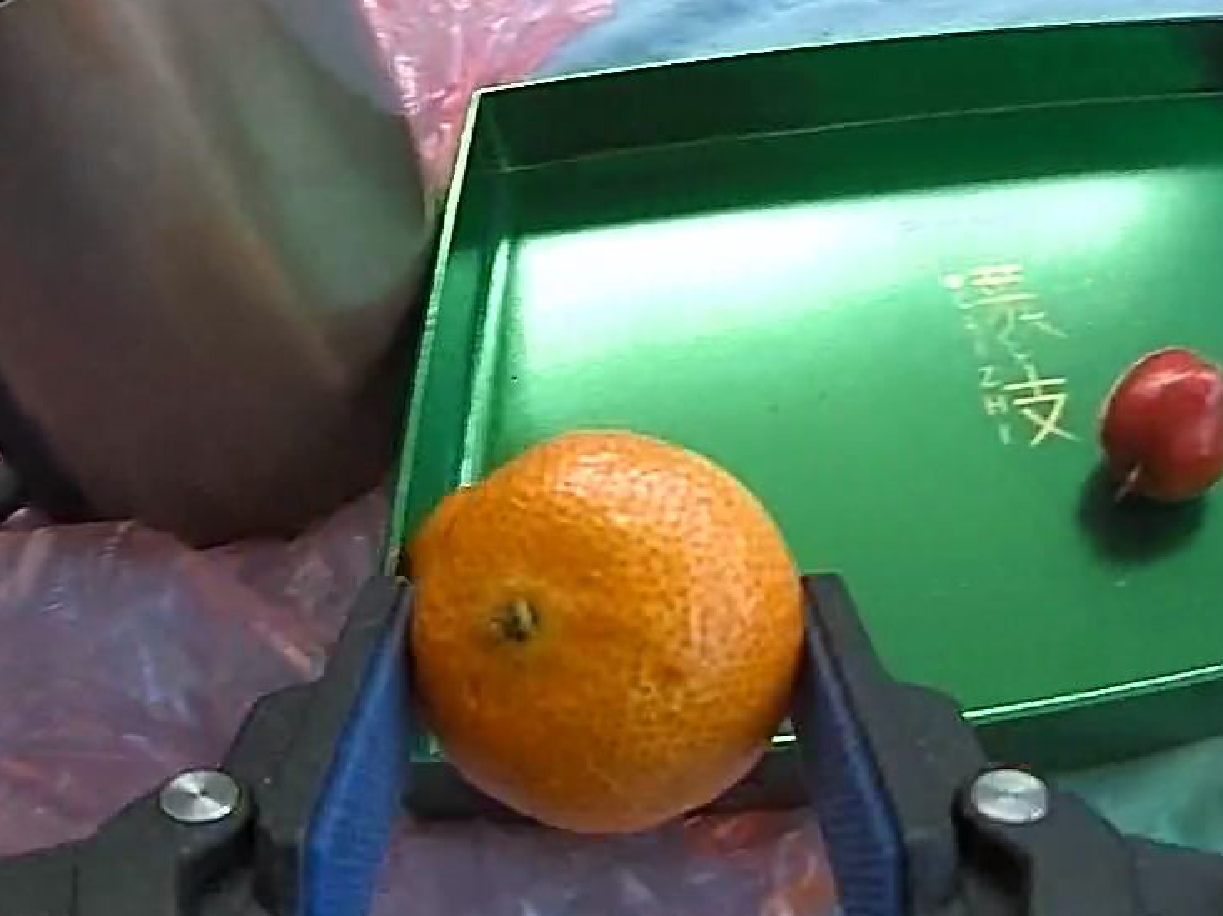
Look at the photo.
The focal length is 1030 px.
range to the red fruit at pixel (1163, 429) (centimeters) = 19.6
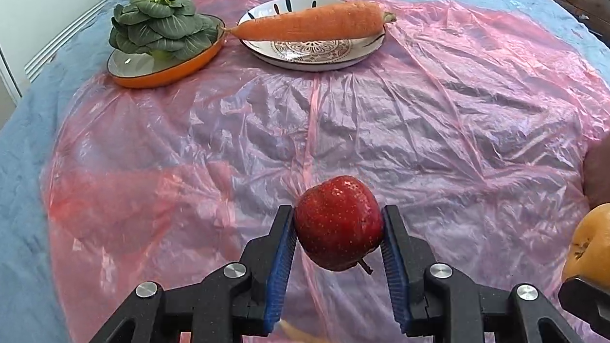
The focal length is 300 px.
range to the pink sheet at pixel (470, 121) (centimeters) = 26.5
